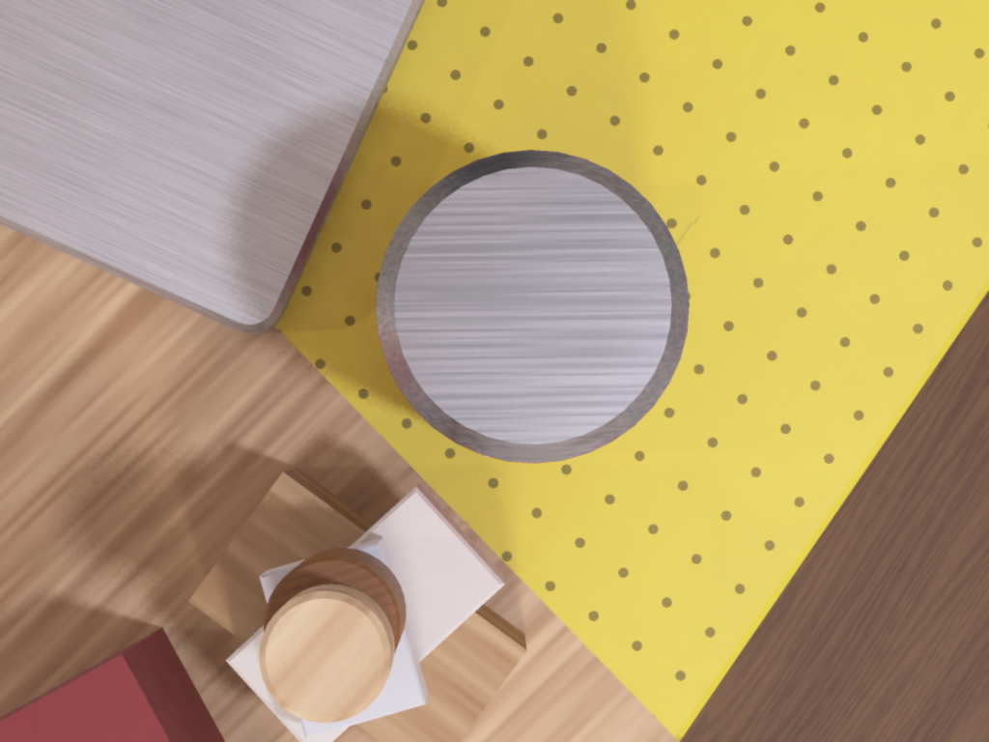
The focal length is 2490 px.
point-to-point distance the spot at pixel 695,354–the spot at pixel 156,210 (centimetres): 14.3
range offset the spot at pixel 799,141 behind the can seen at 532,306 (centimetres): 12.3
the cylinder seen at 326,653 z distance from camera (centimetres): 49.2
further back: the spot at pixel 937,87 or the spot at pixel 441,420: spot at pixel 937,87
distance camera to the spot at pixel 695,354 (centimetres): 64.3
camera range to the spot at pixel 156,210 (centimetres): 63.1
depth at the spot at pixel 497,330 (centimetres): 52.1
